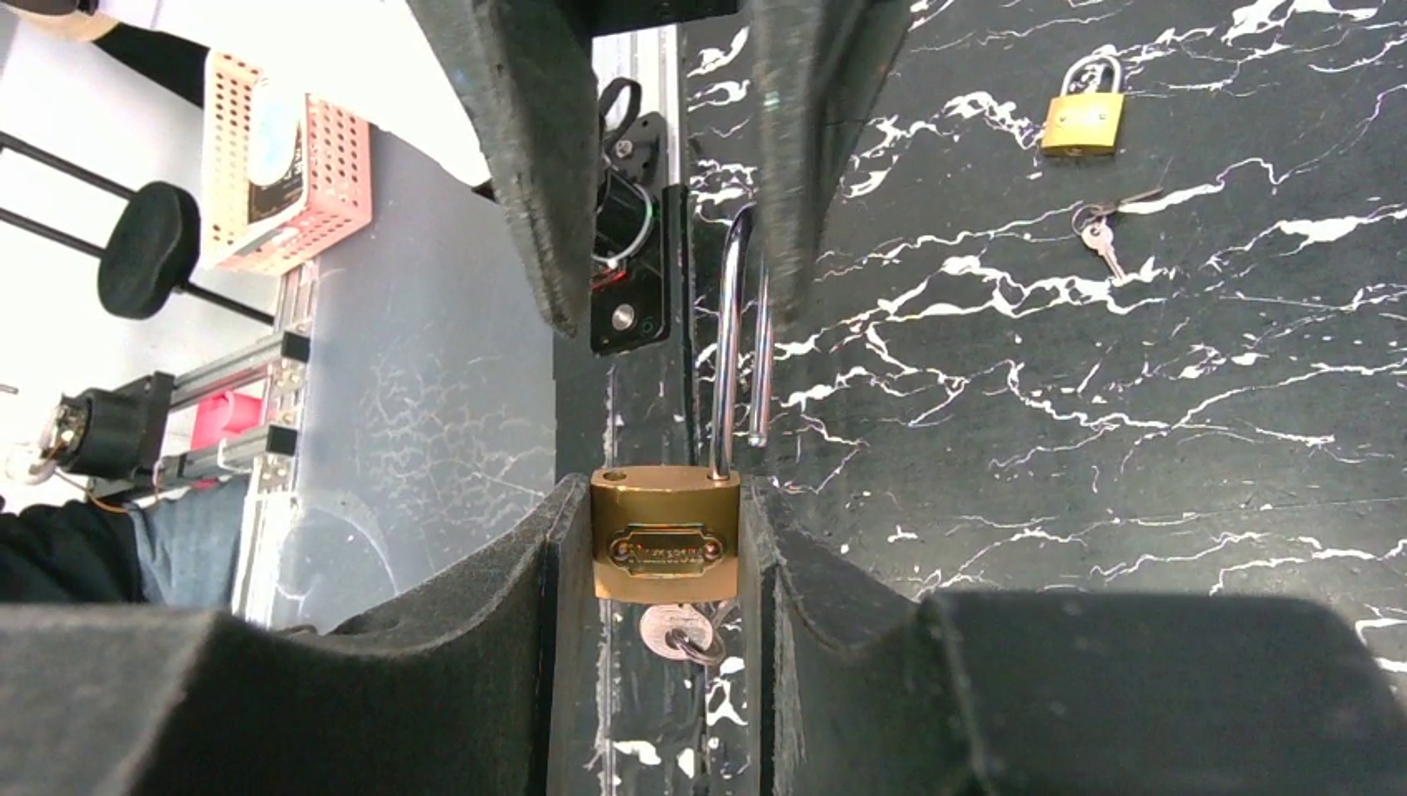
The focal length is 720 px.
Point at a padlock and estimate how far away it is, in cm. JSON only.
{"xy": [1082, 123], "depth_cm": 39.0}
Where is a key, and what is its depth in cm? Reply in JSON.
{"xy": [1097, 232], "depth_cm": 38.1}
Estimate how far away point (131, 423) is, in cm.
88.7
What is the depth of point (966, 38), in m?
0.453
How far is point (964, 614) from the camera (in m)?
0.037
